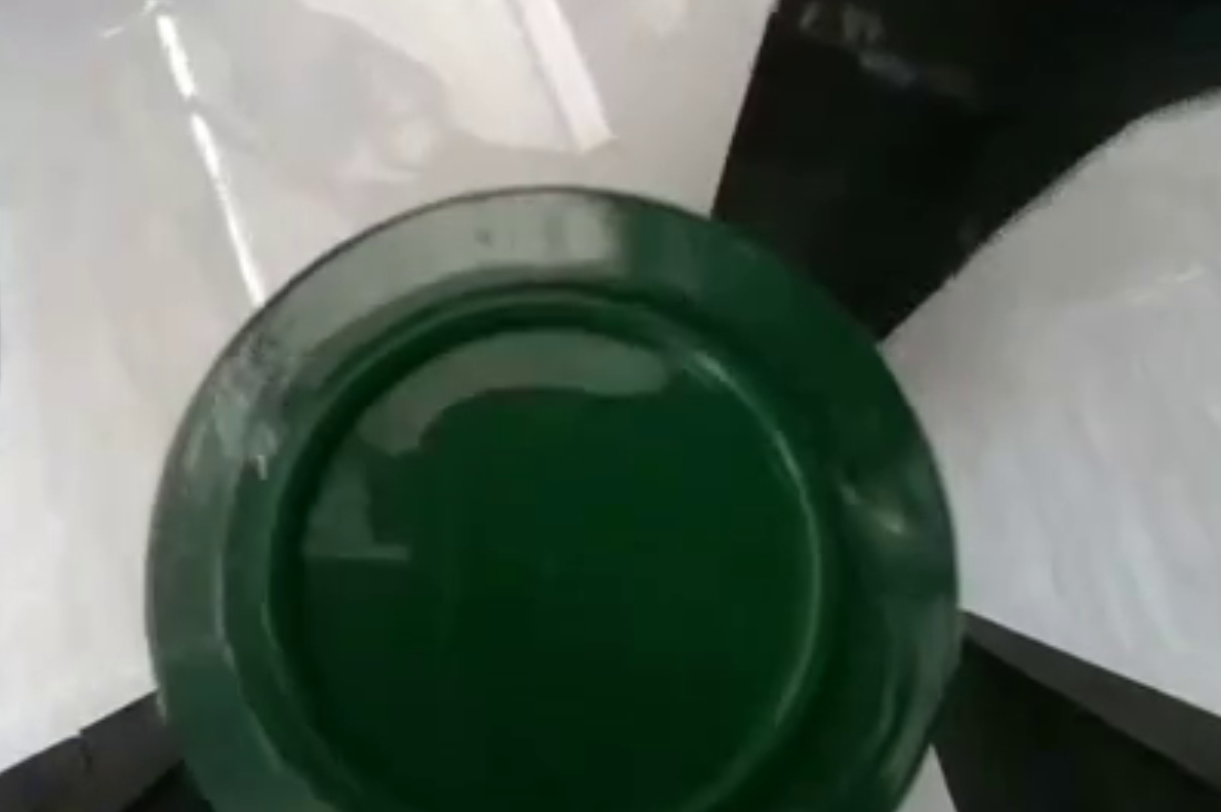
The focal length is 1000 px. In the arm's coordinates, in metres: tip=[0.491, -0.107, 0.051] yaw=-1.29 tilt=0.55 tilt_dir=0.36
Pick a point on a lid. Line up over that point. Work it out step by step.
Lid: at (552, 579)
Going straight down, the gripper lands at: (635, 651)
Error right in the image: about -0.007 m
Error up in the image: about 0.003 m
Image right, in the arm's axes = (cos(yaw), sin(yaw)) = (cos(-1.29), sin(-1.29)) = (0.277, -0.961)
Image up, in the arm's axes = (-sin(yaw), cos(yaw)) = (0.961, 0.277)
Move = error right * image right + error up * image up = -0.007 * (0.277, -0.961) + 0.003 * (0.961, 0.277) = (0.001, 0.008) m
Target = tip + move = (0.491, -0.107) + (0.001, 0.008) = (0.492, -0.099) m
Length of the move = sqrt(0.001^2 + 0.008^2) = 0.008 m
Lined up already (within 0.02 m)? 0.008 < 0.02, so yes
